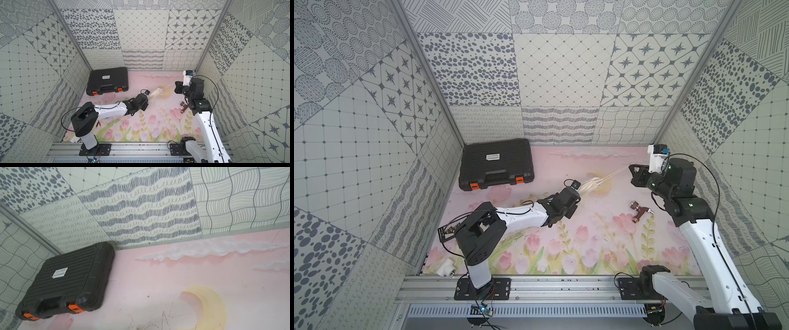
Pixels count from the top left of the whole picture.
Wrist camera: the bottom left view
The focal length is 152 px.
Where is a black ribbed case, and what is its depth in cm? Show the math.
Location: (68, 281)
Opposite edges: (21, 299), (110, 272)
Size in pixels = √((110 − 21)² + (299 − 272)²) = 93 px
Physical size ≈ 37.7 cm
Distance from the camera = focal length × physical size ÷ size in pixels = 152 × 37.7 ÷ 93 = 61.6 cm
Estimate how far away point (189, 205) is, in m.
0.513
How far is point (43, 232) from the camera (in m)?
0.778
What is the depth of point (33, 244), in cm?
78.0
